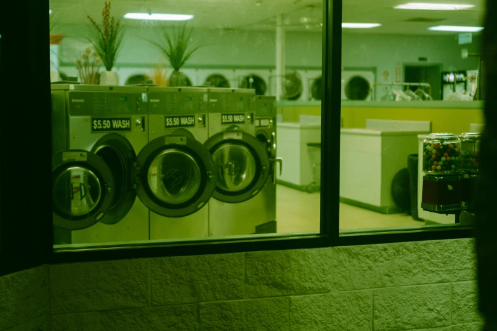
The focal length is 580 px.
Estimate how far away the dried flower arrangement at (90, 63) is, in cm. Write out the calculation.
Edges: (88, 47), (88, 84)
Physical size ~ 26.4 cm
Size in pixels = 84 - 47 = 37 px
Distance from the camera = focal length * physical size / size in pixels = 580 * 26.4 / 37 = 413.8 cm
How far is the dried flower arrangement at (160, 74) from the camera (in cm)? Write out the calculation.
Edges: (160, 62), (160, 86)
Physical size ~ 19.2 cm
Size in pixels = 86 - 62 = 24 px
Distance from the camera = focal length * physical size / size in pixels = 580 * 19.2 / 24 = 464.0 cm
